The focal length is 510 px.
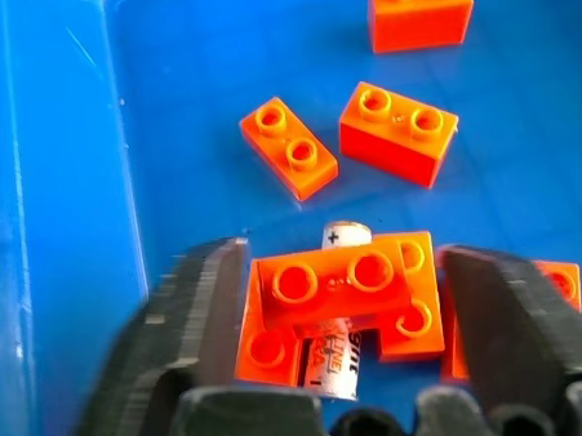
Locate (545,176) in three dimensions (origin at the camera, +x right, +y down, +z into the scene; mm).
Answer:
(76, -13, 150)

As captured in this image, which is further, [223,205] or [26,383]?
[223,205]

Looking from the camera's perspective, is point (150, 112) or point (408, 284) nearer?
point (408, 284)

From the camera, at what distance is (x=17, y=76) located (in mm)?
114

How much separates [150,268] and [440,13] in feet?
0.397

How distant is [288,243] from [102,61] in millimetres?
94

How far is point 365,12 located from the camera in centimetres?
18.7

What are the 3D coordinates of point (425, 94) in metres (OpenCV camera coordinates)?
(0.044, -0.040, 0.168)

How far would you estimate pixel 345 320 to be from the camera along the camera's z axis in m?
0.118

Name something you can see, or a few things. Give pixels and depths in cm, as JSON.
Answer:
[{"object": "silver battery", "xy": [338, 361], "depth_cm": 12.5}]

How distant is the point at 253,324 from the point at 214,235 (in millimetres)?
40

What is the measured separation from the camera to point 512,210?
146 millimetres

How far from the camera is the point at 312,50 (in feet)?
0.599

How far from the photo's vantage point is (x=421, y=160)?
0.471 feet

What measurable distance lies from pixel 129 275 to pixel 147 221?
24mm

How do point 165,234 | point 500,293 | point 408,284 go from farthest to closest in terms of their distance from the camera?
point 165,234 → point 408,284 → point 500,293

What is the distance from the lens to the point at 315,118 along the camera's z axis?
16.9cm

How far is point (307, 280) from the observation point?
0.119 m
